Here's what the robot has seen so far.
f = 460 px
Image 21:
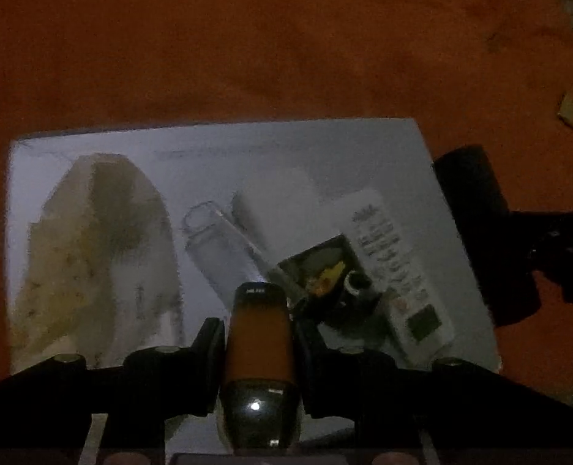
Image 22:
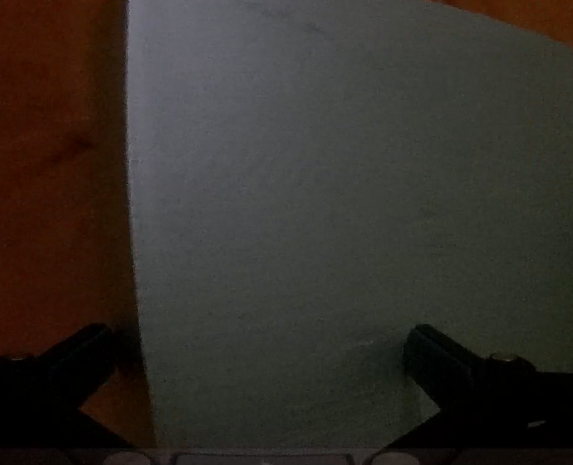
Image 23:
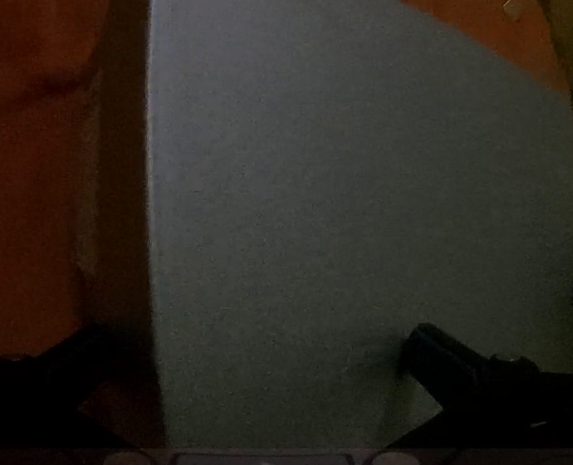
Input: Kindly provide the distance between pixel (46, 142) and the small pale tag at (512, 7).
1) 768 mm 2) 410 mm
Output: 1
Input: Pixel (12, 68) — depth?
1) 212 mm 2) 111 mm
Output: 1
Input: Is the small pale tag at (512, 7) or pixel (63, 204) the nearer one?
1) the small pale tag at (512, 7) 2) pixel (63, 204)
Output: 2
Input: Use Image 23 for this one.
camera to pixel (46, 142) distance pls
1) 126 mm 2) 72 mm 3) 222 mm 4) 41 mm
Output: 3
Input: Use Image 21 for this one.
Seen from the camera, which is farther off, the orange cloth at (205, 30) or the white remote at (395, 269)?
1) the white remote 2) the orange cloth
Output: 2
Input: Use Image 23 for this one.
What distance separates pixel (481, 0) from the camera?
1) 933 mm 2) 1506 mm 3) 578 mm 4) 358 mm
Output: 3
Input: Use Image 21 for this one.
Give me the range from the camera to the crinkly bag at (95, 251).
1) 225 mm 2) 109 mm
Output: 1
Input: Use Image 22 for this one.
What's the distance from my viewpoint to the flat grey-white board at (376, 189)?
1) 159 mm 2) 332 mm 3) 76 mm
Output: 1
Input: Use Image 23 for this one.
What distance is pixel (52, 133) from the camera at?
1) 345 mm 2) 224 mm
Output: 2
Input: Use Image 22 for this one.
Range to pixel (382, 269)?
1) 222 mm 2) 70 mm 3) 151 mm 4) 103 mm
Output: 3
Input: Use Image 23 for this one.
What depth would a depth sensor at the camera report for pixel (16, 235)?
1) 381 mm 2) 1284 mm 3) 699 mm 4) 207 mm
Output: 4
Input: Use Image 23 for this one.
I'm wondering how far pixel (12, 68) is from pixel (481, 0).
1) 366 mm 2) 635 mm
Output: 2
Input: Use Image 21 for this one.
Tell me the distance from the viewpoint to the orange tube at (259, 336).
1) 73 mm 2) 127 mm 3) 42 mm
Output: 2
